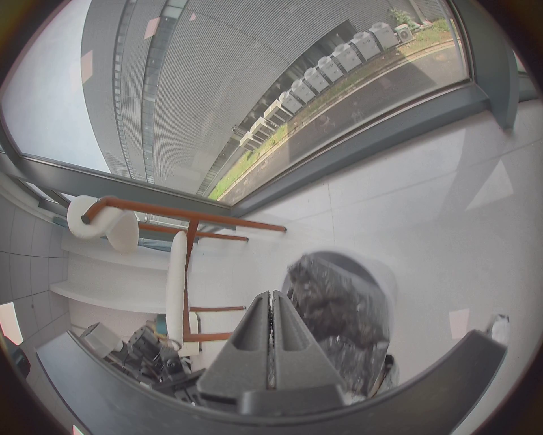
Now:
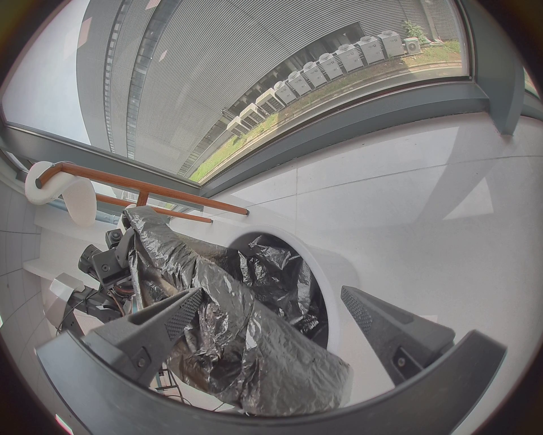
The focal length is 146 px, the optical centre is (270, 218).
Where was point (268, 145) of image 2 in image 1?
[298, 166]
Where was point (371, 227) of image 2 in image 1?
[401, 233]
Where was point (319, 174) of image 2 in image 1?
[350, 190]
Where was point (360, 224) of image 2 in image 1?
[392, 232]
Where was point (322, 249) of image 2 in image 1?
[361, 256]
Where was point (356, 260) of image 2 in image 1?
[391, 263]
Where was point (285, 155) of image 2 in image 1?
[315, 174]
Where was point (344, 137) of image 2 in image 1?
[368, 154]
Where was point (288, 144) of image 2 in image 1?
[318, 164]
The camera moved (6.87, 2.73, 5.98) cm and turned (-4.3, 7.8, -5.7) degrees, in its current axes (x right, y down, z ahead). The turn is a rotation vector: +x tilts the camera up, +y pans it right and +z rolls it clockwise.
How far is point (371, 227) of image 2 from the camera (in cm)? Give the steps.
Same point in image 1: (401, 233)
Lens distortion: too large to triangulate
Depth ≈ 29.7 cm
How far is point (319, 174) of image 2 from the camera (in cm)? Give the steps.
Same point in image 1: (350, 190)
Lens distortion: too large to triangulate
Depth ≈ 42.3 cm
